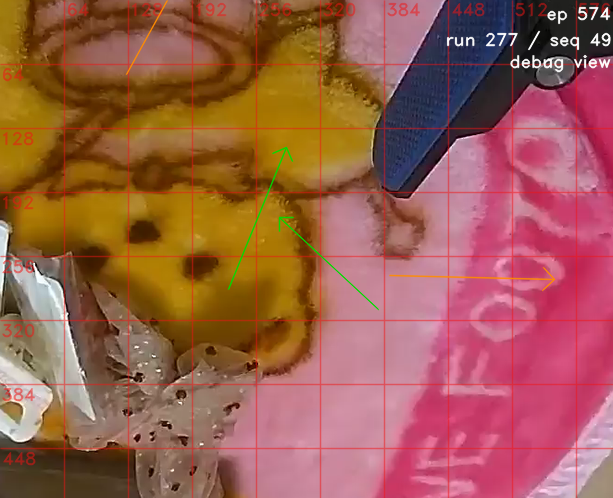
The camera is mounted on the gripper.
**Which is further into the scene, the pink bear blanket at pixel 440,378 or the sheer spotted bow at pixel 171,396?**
the pink bear blanket

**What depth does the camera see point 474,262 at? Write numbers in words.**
two hundred forty-two millimetres

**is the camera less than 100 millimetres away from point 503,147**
no

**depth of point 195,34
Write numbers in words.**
one hundred eighty-eight millimetres

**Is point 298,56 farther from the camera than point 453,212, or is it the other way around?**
point 453,212

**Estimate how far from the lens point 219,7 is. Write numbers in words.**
one hundred eighty-seven millimetres

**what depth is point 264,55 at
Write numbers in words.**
one hundred ninety-three millimetres

